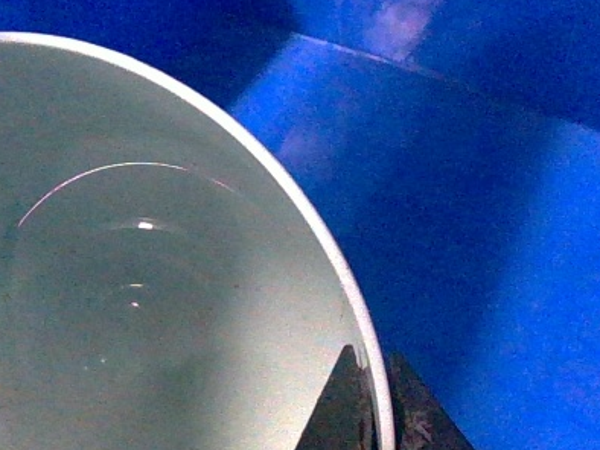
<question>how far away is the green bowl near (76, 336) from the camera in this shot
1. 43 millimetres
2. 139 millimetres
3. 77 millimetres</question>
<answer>2.</answer>
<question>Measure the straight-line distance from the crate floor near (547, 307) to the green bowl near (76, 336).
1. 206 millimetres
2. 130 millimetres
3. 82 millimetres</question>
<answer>1.</answer>
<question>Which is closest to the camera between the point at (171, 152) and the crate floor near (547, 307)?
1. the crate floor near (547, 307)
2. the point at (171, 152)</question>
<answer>2.</answer>
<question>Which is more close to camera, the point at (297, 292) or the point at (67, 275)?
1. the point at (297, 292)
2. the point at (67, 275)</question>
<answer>1.</answer>
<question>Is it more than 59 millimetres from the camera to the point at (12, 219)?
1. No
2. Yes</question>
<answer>2.</answer>
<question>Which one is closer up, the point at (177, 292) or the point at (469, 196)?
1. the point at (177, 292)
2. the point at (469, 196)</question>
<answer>1.</answer>
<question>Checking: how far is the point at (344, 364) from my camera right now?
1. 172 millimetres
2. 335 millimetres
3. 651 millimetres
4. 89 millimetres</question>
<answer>4.</answer>
